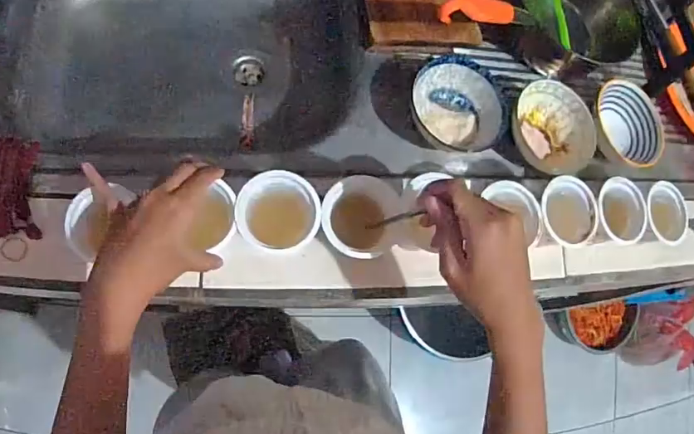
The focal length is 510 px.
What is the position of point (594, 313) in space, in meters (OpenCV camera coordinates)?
(0.780, 0.301, 1.437)

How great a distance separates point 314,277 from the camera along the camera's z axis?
1.656 ft

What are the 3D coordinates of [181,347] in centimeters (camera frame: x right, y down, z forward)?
(-43.4, 35.9, 129.4)

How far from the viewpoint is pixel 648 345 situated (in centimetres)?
142.7

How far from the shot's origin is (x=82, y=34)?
641 millimetres

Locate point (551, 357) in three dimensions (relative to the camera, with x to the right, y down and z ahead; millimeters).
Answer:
(650, 431, 1459)

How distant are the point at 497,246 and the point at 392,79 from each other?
310mm

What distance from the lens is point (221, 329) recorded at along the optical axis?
133.2cm

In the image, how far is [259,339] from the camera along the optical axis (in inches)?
52.57

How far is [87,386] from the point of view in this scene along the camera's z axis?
1.043ft

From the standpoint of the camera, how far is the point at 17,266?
1.486 feet

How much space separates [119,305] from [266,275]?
194 mm

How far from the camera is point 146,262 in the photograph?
33.1 cm

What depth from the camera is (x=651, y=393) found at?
1.438 metres
